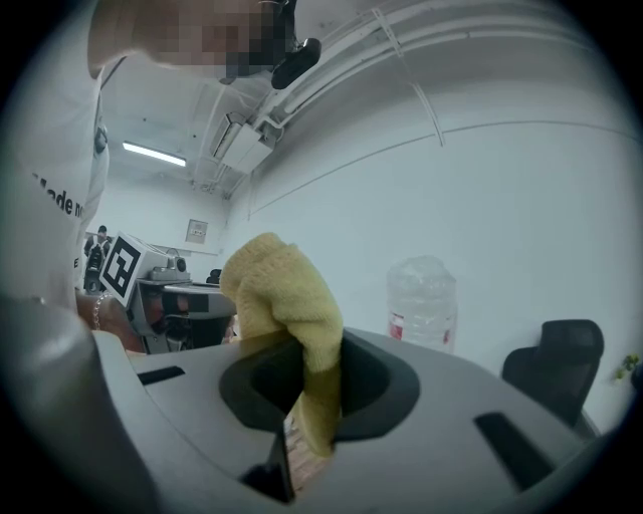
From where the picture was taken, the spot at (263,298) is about 9 centimetres away.
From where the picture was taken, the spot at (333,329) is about 9 centimetres away.
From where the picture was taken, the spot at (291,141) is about 167 centimetres away.
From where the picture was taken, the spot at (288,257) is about 9 centimetres away.
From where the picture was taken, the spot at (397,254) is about 75 centimetres away.
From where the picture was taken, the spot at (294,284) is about 8 centimetres away.
